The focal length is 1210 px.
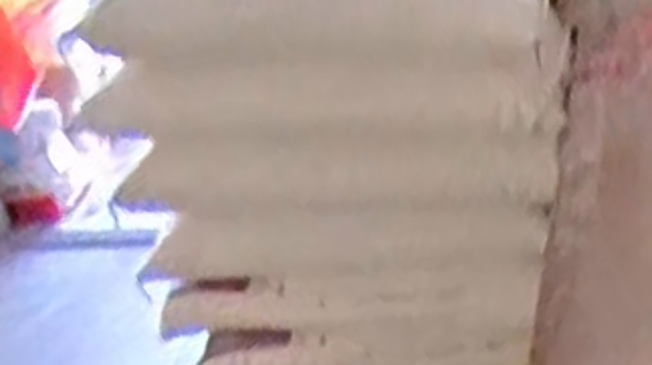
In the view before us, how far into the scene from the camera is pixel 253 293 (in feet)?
7.333

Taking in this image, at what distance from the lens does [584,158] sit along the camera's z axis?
177.2 centimetres

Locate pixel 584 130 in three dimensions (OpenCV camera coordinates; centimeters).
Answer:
(40.1, -8.3, 185.0)

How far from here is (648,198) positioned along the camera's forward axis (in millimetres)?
1628

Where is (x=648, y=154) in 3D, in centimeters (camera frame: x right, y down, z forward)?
(47.3, -4.3, 173.2)

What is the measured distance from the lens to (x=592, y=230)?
1569mm

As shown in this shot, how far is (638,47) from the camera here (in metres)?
1.988

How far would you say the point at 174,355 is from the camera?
2.331 meters

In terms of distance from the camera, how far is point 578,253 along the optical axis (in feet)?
4.981

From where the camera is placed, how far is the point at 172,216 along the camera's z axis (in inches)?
86.91

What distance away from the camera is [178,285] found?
7.522 ft
